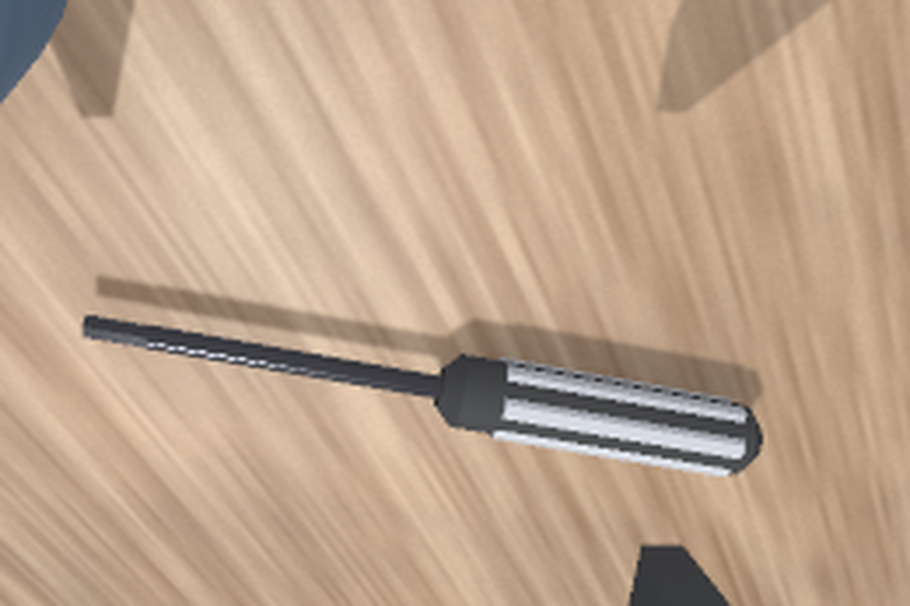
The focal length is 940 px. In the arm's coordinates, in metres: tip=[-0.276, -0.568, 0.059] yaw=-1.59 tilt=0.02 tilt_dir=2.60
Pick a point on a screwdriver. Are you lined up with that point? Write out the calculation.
Screwdriver: at (509, 401)
Going straight down, the gripper lands at: (313, 273)
Offset right in the image ≈ 0.031 m
Offset up in the image ≈ -0.017 m
Image right, in the arm's axes = (cos(yaw), sin(yaw)) = (cos(-1.59), sin(-1.59)) = (-0.019, -1.000)
Image up, in the arm's axes = (-sin(yaw), cos(yaw)) = (1.000, -0.019)
Move = offset right × image right + offset up × image up = 0.031 × (-0.019, -1.000) + (-0.017) × (1.000, -0.019) = (-0.018, -0.031) m
New position = tip + move = (-0.276, -0.568) + (-0.018, -0.031) = (-0.294, -0.599) m
Distance to move = √((-0.018)² + (-0.031)²) = 0.036 m
Lined up (within 0.02 m)? 0.036 ≥ 0.02, so no
